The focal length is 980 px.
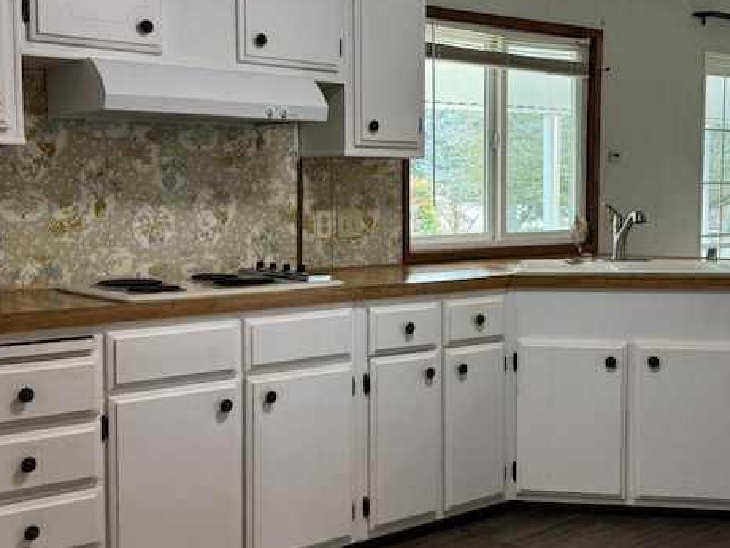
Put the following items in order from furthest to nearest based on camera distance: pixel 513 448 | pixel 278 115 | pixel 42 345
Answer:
pixel 513 448 → pixel 278 115 → pixel 42 345

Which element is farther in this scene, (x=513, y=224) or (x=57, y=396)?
(x=513, y=224)

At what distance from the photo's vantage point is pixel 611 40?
463 centimetres

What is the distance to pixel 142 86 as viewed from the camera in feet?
9.04

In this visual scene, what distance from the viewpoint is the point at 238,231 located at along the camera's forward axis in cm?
345

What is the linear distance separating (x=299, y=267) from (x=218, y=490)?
86cm

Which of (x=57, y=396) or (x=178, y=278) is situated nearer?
(x=57, y=396)

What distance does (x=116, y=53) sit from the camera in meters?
2.84

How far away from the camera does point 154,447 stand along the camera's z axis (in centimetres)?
272

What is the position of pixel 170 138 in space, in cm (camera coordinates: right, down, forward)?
(-64, -45, 326)

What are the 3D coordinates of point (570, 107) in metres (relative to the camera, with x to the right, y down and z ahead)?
(0.97, -0.79, 4.57)

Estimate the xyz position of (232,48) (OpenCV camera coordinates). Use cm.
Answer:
(-41, -70, 307)

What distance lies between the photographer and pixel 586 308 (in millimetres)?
3495

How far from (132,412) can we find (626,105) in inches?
119

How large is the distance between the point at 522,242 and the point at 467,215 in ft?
1.14

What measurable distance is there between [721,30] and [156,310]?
3.74m

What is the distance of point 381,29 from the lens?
345 centimetres

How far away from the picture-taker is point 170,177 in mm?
3273

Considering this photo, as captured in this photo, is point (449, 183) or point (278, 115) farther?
point (449, 183)

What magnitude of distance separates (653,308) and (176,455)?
1.73m

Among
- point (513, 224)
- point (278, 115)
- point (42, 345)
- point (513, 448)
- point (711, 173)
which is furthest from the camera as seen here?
point (711, 173)

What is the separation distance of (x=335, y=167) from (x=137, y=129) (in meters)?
0.82

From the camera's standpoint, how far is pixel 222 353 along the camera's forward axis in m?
2.82
